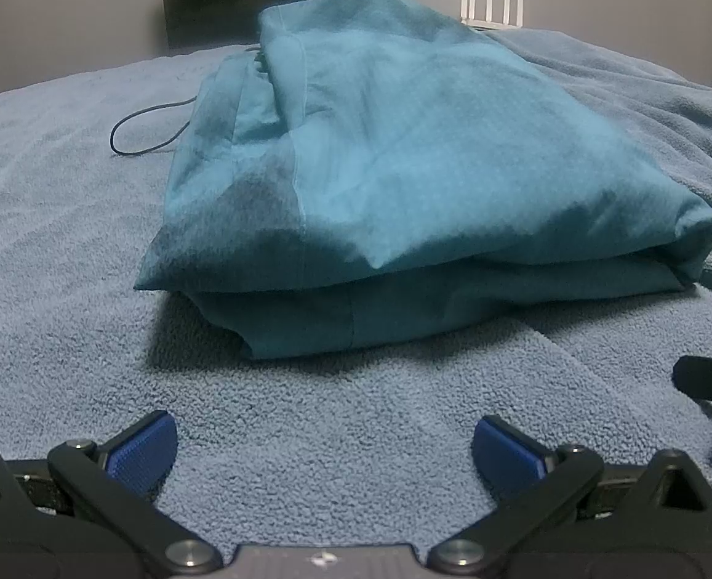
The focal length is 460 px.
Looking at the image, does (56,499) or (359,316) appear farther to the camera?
(359,316)

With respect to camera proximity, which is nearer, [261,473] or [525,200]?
[261,473]

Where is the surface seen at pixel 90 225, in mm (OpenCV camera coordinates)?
(-154, -39, 233)

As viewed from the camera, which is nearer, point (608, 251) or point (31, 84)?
point (608, 251)

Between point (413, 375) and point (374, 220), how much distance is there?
5.9cm

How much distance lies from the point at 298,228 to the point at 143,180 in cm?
18.6

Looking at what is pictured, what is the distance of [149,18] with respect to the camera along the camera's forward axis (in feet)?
5.253

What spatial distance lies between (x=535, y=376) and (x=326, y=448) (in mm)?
85

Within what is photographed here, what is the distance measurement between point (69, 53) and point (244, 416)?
2246 millimetres

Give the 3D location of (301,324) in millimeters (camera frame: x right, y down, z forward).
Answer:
(-20, 13, 166)

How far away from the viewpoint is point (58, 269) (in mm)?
202

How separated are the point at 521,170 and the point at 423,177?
0.145ft

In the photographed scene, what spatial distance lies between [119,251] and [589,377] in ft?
0.762

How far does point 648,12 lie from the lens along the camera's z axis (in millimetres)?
1651

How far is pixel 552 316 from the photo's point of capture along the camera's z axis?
7.71 inches

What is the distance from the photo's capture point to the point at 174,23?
1509 millimetres

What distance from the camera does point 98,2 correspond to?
150.9 centimetres

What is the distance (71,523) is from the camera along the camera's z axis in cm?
5.6

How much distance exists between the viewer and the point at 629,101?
0.573 m

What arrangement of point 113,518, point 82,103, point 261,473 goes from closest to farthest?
point 113,518 → point 261,473 → point 82,103

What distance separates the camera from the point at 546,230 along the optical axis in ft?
0.565

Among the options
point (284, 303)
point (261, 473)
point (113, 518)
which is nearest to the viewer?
point (113, 518)

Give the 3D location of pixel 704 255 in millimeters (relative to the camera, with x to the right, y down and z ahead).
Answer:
(206, -22, 211)
